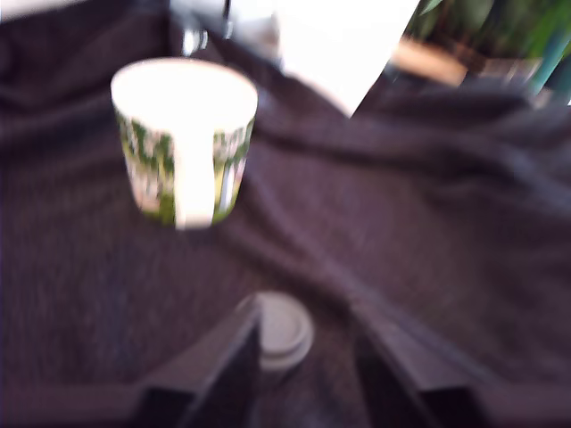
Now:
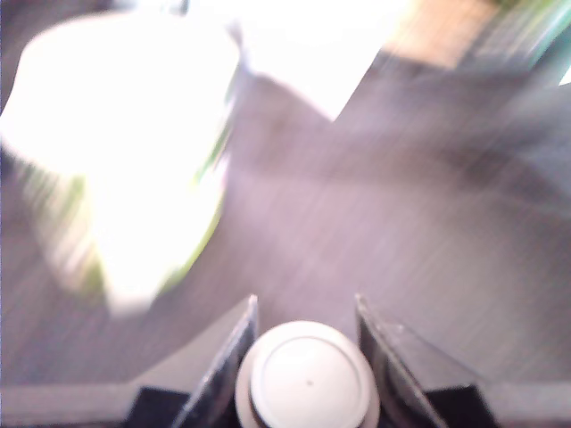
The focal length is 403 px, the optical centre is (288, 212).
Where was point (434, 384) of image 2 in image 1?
on the gripper
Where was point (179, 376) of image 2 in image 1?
on the gripper
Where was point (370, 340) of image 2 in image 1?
on the gripper
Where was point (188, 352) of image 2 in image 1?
on the gripper
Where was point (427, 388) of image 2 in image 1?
on the gripper
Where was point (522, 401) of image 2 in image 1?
on the gripper
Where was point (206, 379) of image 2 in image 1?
on the gripper
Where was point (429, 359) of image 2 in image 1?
on the gripper
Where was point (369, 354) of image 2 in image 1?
on the gripper
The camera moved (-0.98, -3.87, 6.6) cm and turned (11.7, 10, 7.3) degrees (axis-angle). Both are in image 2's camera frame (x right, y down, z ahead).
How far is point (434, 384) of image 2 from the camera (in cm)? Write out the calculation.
Match in image 1: it moves with the camera, so can't triangulate
Estimated depth ≈ 7.6 cm
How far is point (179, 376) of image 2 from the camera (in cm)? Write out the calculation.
Match in image 1: it moves with the camera, so can't triangulate
Estimated depth ≈ 8.3 cm
